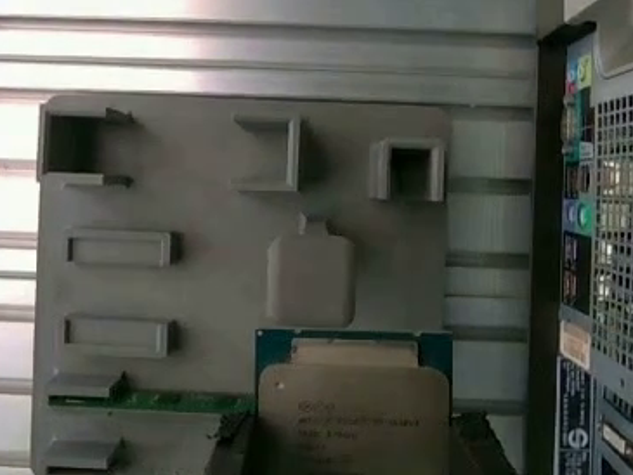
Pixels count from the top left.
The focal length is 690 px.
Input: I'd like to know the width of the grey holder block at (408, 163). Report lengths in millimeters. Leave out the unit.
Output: 35
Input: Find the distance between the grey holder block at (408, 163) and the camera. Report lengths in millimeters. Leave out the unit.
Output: 349
